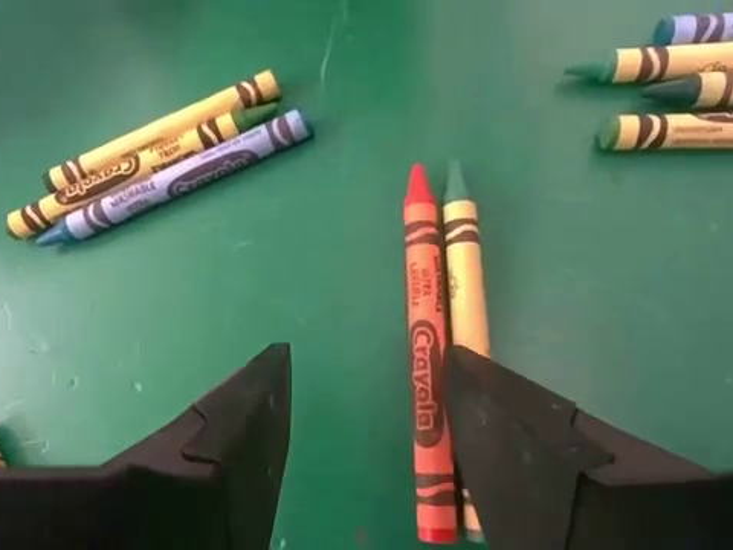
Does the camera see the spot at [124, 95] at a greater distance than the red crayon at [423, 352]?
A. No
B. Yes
B.

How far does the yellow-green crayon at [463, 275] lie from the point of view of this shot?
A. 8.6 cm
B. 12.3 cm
B.

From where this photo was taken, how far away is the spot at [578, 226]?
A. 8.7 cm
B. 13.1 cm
B.

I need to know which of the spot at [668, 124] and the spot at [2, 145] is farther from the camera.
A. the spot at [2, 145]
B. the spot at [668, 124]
A.

